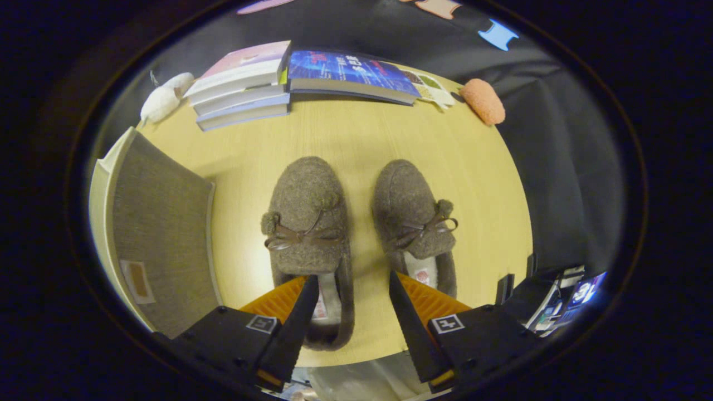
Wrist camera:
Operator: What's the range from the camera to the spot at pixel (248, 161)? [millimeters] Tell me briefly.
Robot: In camera coordinates, the spot at pixel (248, 161) has a depth of 218 millimeters.
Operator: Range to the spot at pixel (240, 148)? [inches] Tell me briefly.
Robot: The z-distance from the camera to the spot at pixel (240, 148) is 8.6 inches.
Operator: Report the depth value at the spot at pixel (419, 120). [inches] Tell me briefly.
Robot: The depth of the spot at pixel (419, 120) is 12.6 inches.
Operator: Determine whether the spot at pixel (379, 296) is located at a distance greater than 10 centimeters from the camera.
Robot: yes
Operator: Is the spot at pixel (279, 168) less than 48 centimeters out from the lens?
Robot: yes
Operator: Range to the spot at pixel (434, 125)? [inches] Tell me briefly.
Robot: From where the picture was taken, the spot at pixel (434, 125) is about 13.0 inches away.
